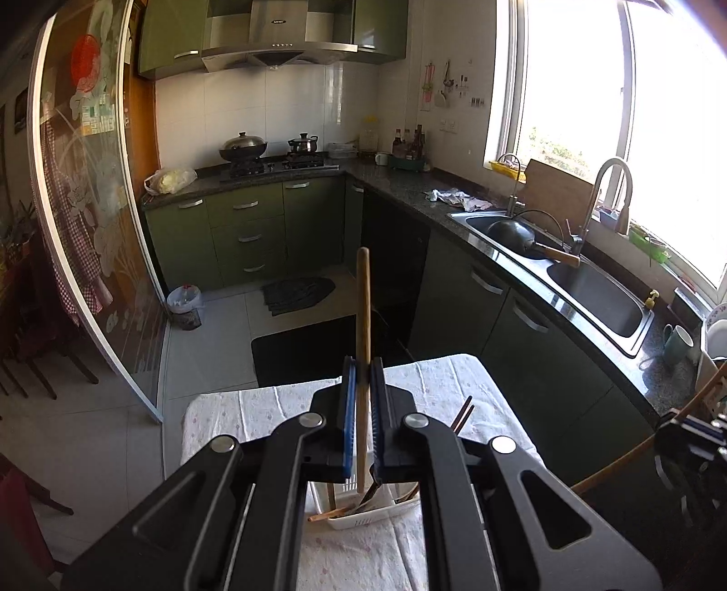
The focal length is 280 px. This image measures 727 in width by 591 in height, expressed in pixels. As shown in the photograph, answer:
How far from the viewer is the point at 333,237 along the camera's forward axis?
1905mm

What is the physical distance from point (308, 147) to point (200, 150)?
823 mm

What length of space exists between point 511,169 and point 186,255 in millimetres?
1926

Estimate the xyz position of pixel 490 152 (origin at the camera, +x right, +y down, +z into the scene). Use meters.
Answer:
(0.710, -0.794, 1.273)

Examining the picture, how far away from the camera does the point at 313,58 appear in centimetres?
139.3

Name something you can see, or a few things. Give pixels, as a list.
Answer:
- upright chopstick [362,318]

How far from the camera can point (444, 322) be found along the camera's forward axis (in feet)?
3.50

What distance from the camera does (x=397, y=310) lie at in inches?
56.75

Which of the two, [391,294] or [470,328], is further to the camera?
[391,294]

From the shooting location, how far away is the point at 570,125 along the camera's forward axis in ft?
2.73

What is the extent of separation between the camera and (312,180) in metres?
1.59

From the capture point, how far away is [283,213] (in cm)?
164.2

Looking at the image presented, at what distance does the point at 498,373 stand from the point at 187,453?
877 millimetres

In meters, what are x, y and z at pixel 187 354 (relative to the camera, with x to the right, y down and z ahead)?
(-1.021, 0.333, 1.396)

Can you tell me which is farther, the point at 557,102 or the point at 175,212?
the point at 175,212

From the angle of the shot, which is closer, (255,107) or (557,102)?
(557,102)

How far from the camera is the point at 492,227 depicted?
97.3 cm

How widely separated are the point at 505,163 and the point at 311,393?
1449mm
